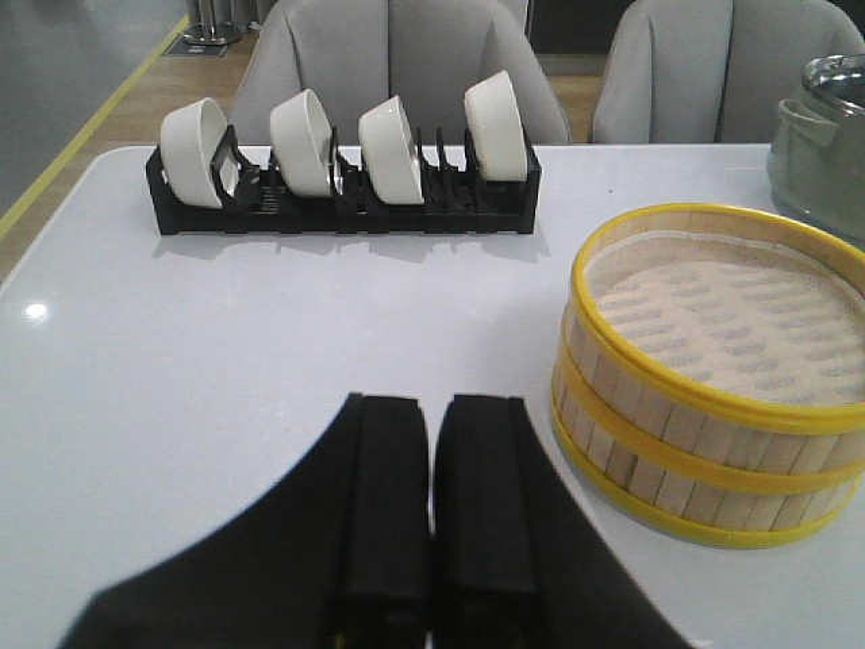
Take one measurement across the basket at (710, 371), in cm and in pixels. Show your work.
Actual size ~ 24.9 cm
Edge pixels: (708, 204), (708, 542)
Size in pixels = 542 - 204 = 338 px
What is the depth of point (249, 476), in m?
0.46
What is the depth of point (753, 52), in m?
1.05
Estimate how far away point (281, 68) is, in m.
0.94
